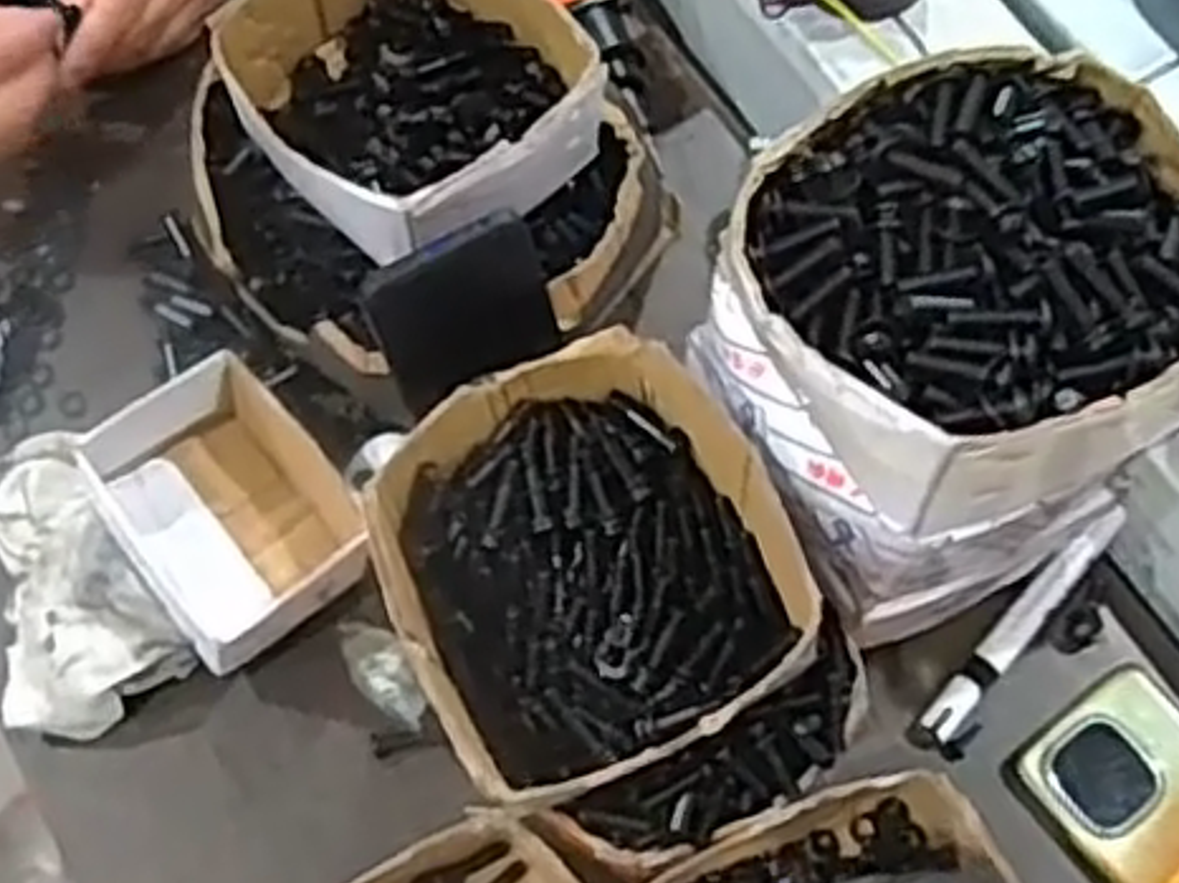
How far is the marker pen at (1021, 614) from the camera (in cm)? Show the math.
Edges: (1117, 498), (928, 749)
Real span across the line of sight ~ 14.4 cm
Span in pixels = sqrt((1117 - 928)**2 + (749 - 498)**2) = 314 px
Focal length ~ 1480 px
Distance = focal length * real span / span in pixels = 1480 * 14.4 / 314 = 67.9 cm
